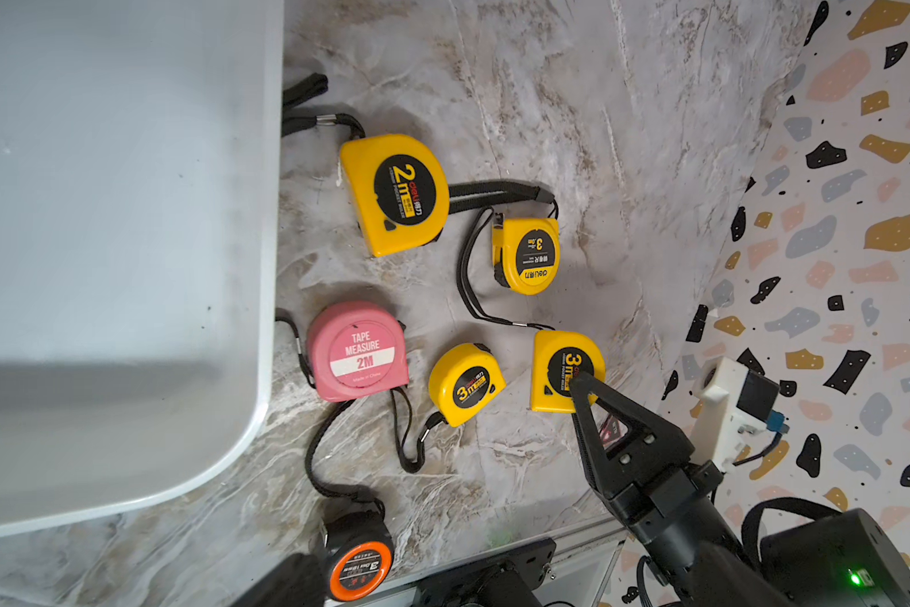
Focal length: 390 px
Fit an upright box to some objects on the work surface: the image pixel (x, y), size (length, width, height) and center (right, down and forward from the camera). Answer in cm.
1. yellow tape measure: [400, 191]; [5.4, 5.2, 3.2]; [-3.4, -5.9, 24.3] cm
2. yellow tape measure: [525, 260]; [5.0, 4.9, 2.9]; [5.2, -3.4, 30.3] cm
3. yellow tape measure: [467, 377]; [5.5, 5.1, 2.8]; [0.5, 5.8, 30.6] cm

